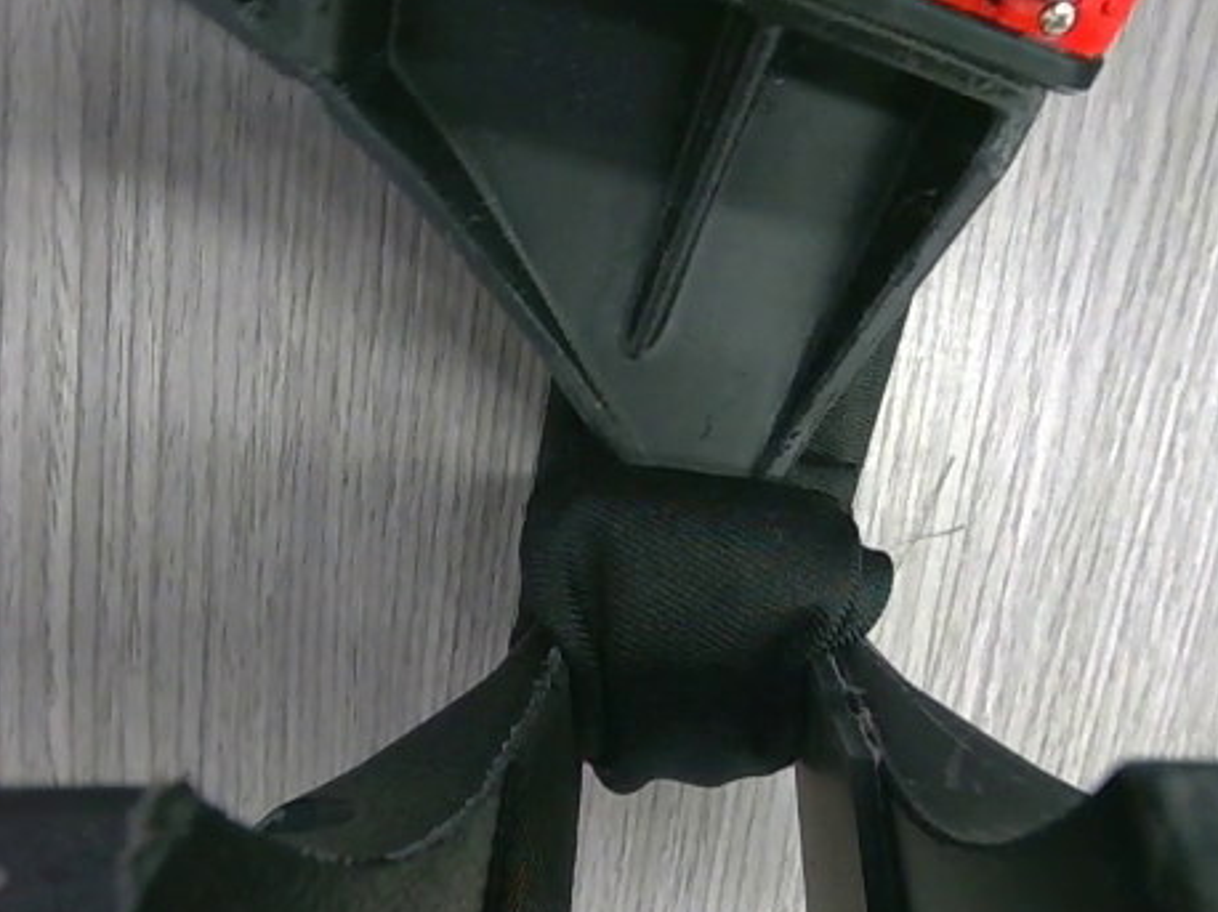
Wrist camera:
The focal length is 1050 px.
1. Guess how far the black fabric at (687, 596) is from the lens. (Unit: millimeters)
121 millimeters
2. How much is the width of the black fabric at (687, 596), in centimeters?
3.8 centimeters
